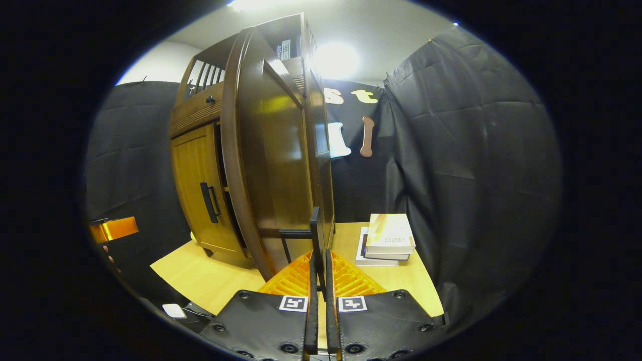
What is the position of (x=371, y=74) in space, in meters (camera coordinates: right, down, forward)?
(0.486, -1.214, 1.170)

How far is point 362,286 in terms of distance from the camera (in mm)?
74

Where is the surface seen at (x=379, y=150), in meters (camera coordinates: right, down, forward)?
(0.431, -0.288, 1.135)

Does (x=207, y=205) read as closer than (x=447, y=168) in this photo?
Yes

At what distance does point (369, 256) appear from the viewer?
509 millimetres

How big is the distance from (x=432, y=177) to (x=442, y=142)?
0.242 metres

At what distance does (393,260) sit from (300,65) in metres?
0.736

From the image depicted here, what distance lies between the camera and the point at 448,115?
0.538 m

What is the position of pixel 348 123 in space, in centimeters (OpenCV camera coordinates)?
(19.5, -50.6, 109.4)

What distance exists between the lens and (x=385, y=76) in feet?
3.787

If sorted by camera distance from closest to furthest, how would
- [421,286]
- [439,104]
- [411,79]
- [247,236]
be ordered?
[247,236], [421,286], [439,104], [411,79]

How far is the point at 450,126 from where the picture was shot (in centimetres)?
54.9

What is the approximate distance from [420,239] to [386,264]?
0.593 meters

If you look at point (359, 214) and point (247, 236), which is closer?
point (247, 236)

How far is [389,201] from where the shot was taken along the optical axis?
3.697 feet

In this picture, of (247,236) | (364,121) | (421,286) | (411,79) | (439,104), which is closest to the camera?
(247,236)

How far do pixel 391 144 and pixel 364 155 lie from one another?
25.5 centimetres

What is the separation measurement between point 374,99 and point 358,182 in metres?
0.821

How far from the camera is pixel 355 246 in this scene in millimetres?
642

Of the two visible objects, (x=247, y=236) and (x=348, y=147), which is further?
(x=348, y=147)

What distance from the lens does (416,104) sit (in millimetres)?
769

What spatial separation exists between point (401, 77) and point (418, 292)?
4.614ft

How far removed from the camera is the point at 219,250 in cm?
48.9
